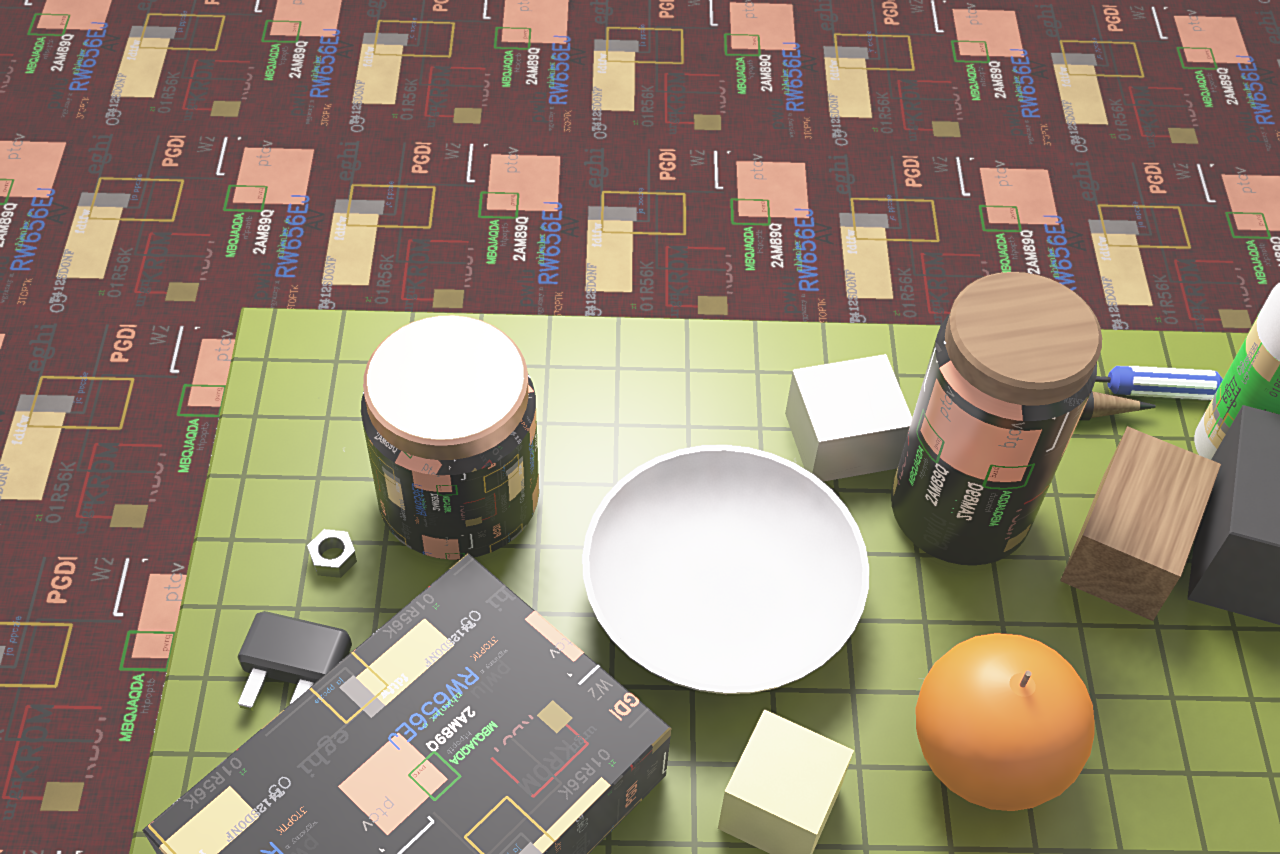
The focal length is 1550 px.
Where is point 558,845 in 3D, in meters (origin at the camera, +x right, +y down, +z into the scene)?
(-0.032, 0.164, 0.607)

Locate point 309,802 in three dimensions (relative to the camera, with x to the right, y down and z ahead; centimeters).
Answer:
(-13.0, 14.8, 60.9)

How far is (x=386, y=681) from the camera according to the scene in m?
0.640

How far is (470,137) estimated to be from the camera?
194.4 centimetres

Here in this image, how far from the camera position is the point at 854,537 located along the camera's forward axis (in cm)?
71.2

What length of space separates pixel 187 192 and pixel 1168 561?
145.7cm

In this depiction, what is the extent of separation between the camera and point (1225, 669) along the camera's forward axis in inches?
28.04

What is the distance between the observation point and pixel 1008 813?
0.668 metres

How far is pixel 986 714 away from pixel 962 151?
1.437 m

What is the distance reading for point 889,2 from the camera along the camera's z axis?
212.5 centimetres

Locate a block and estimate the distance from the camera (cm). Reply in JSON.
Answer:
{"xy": [1141, 524], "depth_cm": 70.8}

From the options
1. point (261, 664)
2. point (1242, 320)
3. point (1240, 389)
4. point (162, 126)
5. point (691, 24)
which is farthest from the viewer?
point (691, 24)

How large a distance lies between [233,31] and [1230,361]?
157.2 centimetres

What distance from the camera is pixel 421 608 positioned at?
661mm

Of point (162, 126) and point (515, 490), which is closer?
point (515, 490)

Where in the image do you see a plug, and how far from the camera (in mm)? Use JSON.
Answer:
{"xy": [288, 653], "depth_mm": 685}

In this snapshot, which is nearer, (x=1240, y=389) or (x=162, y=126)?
(x=1240, y=389)

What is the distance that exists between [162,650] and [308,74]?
0.835 meters

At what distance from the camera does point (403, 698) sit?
63.6 cm
